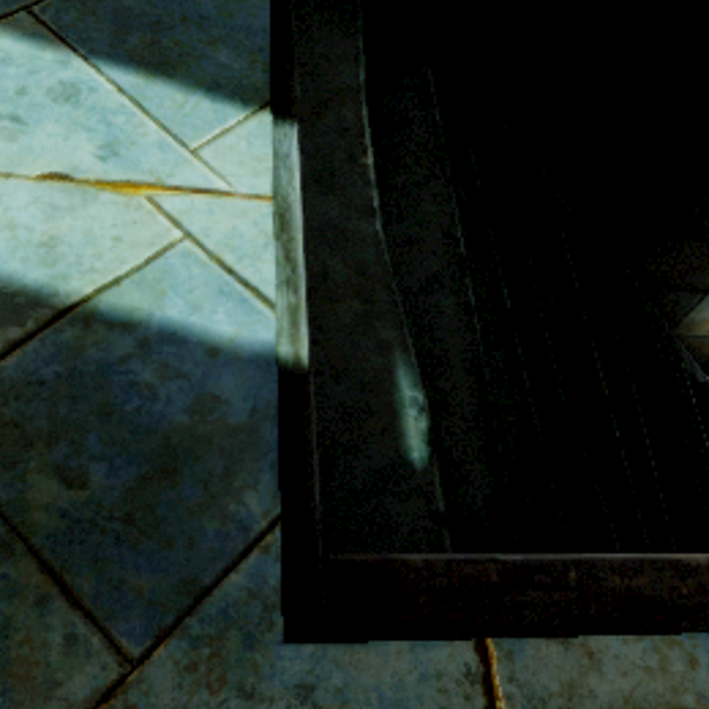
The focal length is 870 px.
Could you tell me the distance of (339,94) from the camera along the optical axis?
2322 mm

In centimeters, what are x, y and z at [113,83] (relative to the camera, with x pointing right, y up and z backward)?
(-51, 58, -178)

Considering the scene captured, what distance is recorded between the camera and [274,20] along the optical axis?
79.3 inches

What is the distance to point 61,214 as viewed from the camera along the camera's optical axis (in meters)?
1.59

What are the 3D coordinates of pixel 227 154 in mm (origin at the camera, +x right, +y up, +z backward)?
(-263, 420, -1754)

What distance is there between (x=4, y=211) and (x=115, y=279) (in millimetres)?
248

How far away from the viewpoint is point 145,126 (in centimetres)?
174

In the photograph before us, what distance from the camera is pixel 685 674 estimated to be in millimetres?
1461

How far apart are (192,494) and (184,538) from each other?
67 millimetres

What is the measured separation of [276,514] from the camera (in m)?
1.43

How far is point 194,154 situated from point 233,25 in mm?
419

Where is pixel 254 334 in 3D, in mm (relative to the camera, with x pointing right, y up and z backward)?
(-179, 46, -1569)

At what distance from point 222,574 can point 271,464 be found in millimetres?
185

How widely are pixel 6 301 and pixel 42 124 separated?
0.42m

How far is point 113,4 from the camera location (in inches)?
74.4

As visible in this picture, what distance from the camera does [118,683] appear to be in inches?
49.8

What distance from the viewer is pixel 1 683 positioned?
48.5 inches

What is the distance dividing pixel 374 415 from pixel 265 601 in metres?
0.57
